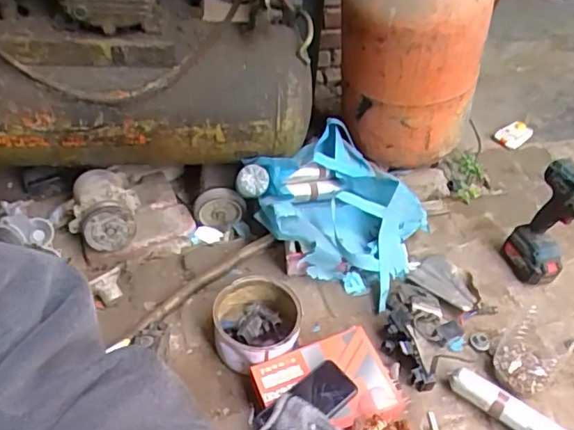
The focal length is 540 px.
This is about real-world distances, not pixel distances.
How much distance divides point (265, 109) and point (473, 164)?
0.645 m

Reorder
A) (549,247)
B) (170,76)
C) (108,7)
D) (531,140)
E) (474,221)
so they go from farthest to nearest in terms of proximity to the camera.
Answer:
(531,140)
(474,221)
(549,247)
(170,76)
(108,7)

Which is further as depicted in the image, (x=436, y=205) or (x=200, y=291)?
(x=436, y=205)

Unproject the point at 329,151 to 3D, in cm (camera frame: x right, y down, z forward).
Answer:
(10.2, -15.5, 130.2)

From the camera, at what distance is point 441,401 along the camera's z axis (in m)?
0.933

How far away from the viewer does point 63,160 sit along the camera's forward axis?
1.049 metres

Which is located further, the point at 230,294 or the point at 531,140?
the point at 531,140

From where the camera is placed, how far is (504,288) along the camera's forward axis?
1.114 m

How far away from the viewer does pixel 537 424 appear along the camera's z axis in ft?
2.848

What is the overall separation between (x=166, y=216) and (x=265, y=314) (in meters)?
0.363

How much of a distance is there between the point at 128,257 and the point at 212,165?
26.2 centimetres

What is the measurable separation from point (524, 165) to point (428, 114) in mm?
399

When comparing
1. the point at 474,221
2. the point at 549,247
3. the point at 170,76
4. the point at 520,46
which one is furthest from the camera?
the point at 520,46

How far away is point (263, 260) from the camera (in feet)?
3.767

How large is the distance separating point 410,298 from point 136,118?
2.059 feet

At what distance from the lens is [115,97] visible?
3.063 feet

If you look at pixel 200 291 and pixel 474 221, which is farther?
pixel 474 221

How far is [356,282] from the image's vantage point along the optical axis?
3.624ft

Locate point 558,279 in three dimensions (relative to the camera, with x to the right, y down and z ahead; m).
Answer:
(0.569, 0.135, 1.125)

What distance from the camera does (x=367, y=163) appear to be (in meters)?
1.340

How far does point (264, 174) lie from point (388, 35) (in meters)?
0.389

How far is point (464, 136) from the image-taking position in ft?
4.869

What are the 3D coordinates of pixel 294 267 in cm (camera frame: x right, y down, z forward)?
(1.5, 10.7, 108.8)
